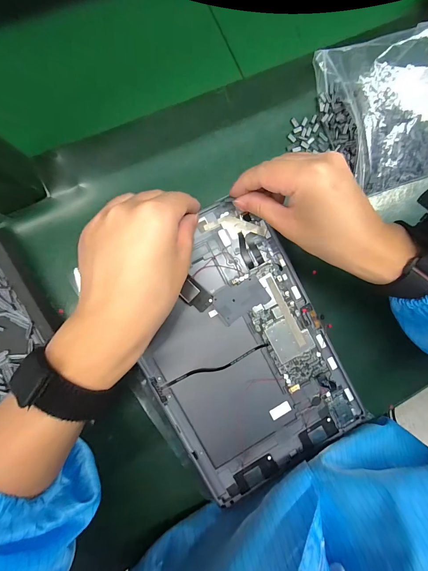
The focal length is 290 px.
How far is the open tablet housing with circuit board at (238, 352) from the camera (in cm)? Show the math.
Edge pixels: (202, 209), (341, 436)
Real size: about 25.2 cm
Size in pixels = sqrt((341 - 202)^2 + (436 - 209)^2) = 266 px
Distance = focal length * real size / size in pixels = 290 * 25.2 / 266 = 27.5 cm
